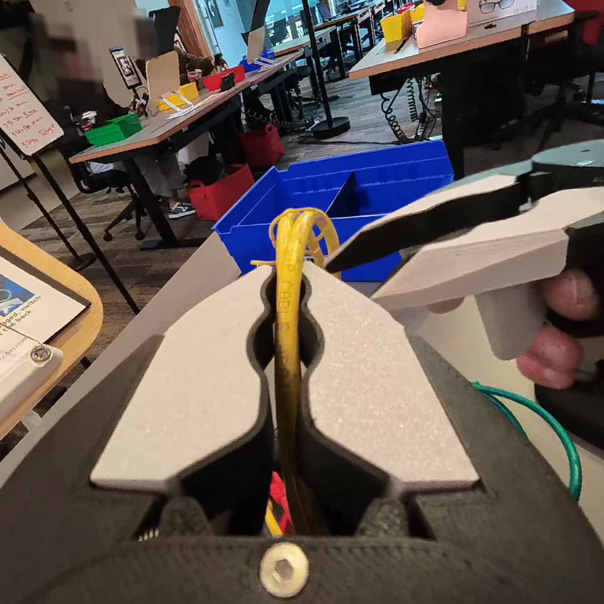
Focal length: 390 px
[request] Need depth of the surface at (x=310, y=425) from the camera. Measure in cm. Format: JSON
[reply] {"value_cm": 7.2}
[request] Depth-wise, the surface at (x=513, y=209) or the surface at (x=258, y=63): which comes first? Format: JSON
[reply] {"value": "surface at (x=513, y=209)"}
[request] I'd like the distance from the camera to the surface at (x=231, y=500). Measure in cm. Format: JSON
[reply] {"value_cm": 7.3}
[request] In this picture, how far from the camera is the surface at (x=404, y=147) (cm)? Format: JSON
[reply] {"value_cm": 57.9}
